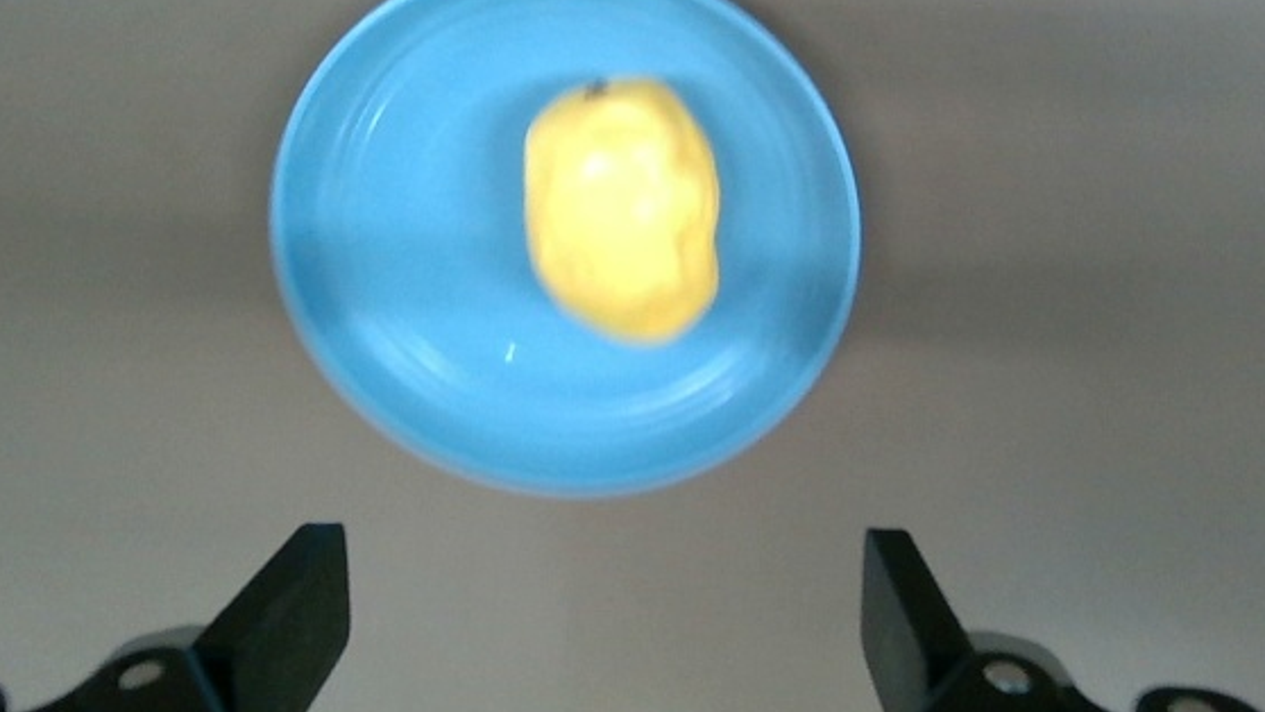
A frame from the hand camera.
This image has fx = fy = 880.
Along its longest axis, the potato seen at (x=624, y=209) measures 0.085 m.
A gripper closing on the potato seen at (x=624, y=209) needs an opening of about 0.059 m.
